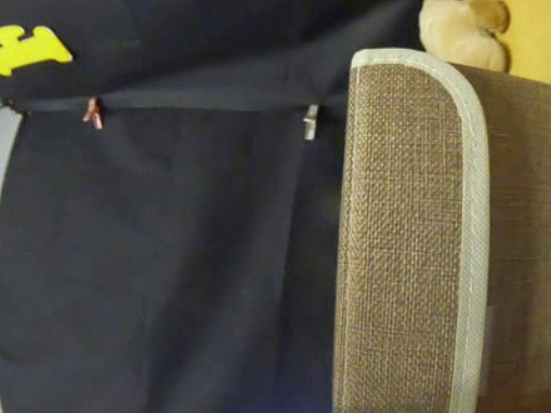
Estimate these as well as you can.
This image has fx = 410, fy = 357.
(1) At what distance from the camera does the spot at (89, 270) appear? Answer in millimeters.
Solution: Maybe 1138 mm.
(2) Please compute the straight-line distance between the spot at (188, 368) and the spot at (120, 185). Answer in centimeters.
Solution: My estimate is 62.8 cm.
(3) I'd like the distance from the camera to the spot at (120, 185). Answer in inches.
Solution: It's about 46.4 in away.
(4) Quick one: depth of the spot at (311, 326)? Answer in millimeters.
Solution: About 998 mm from the camera.
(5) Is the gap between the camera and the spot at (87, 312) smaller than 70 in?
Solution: yes
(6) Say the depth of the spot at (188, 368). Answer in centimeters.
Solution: 102.8 cm, roughly.
